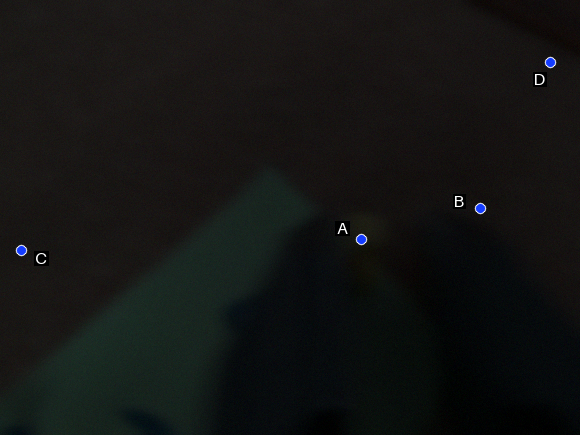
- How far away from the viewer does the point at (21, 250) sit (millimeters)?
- 115 mm
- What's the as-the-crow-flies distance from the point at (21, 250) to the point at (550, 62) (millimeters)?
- 115 mm
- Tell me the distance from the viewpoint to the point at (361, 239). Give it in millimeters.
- 95 mm
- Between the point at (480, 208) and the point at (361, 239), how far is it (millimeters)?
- 29 mm
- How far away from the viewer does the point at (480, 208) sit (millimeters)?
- 110 mm
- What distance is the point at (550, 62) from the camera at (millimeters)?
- 123 mm
